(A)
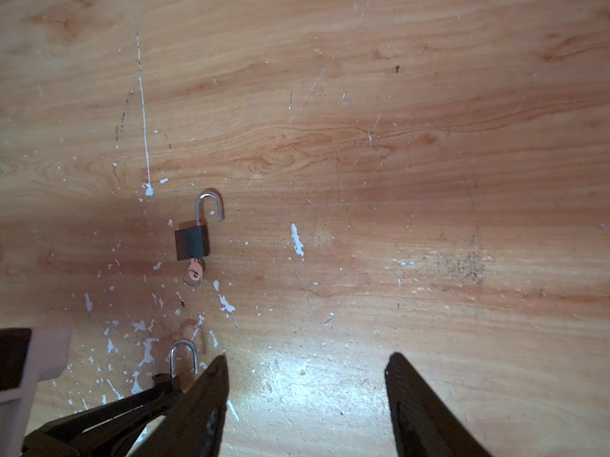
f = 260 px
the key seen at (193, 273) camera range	25.9 centimetres
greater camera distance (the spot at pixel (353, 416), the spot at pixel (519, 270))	The spot at pixel (353, 416)
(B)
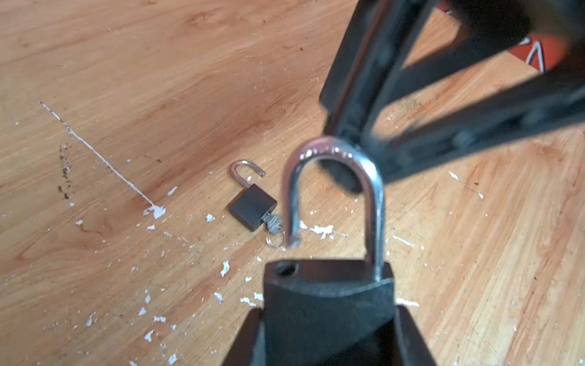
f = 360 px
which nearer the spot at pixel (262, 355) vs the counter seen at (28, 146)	The spot at pixel (262, 355)
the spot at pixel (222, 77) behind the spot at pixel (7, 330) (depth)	14.9 centimetres
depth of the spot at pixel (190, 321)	28.7 centimetres
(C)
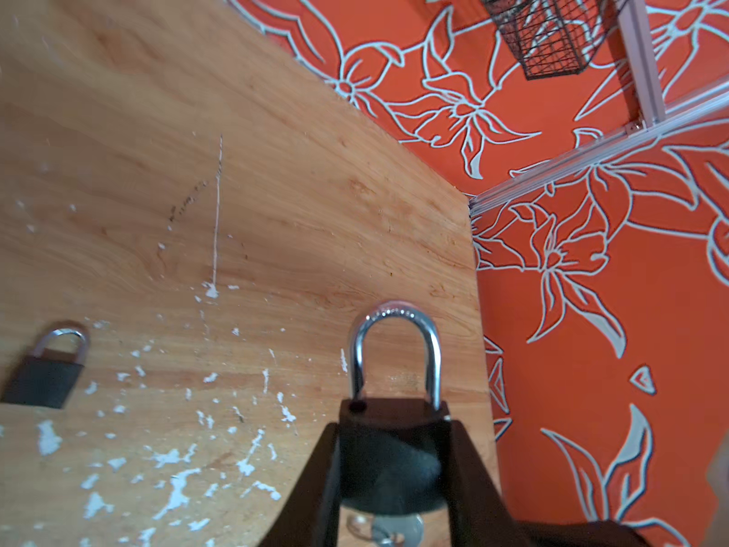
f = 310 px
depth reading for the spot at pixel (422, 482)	8.2 centimetres
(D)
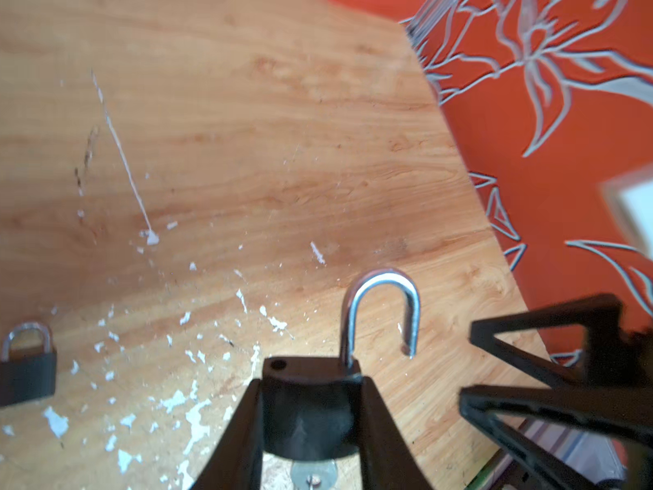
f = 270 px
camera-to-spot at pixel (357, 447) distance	9.0 centimetres
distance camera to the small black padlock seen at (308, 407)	8.3 centimetres
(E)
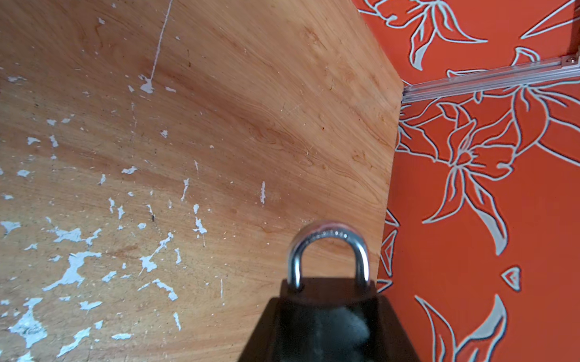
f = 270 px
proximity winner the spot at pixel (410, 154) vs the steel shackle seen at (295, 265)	The steel shackle seen at (295, 265)
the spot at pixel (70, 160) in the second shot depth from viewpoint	34.4 centimetres
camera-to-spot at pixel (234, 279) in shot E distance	34.8 centimetres
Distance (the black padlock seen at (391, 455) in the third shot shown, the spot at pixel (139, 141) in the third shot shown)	36.0 centimetres
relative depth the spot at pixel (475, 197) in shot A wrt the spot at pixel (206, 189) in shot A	-6.6 centimetres
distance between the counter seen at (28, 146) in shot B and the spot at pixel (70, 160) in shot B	4.0 centimetres
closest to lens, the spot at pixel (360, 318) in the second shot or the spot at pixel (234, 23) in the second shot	The spot at pixel (360, 318) in the second shot
